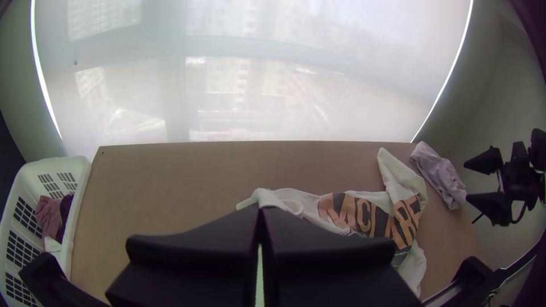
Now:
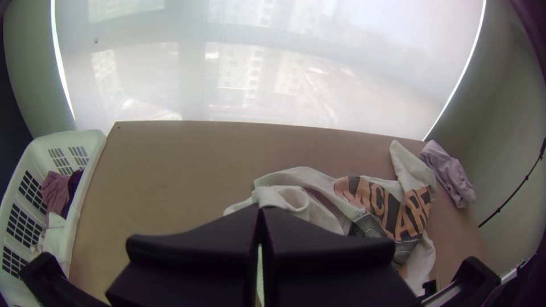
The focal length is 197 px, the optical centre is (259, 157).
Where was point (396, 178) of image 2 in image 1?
[384, 189]
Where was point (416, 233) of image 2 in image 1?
[405, 245]
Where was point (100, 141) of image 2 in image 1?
[85, 168]
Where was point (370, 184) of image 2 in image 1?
[356, 200]
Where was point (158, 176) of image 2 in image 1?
[143, 204]
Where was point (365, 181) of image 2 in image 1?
[350, 196]
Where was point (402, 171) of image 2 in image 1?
[390, 180]
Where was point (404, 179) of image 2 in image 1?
[392, 189]
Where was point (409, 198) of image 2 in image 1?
[398, 209]
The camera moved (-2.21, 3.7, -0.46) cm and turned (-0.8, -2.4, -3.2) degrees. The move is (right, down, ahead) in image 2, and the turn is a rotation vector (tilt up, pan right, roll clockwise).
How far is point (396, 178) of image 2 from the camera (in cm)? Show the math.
Same point in image 1: (384, 189)
Lens distortion: too large to triangulate
Estimated depth ≈ 43.6 cm
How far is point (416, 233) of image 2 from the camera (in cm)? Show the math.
Same point in image 1: (405, 245)
Lens distortion: too large to triangulate
Estimated depth ≈ 28.1 cm
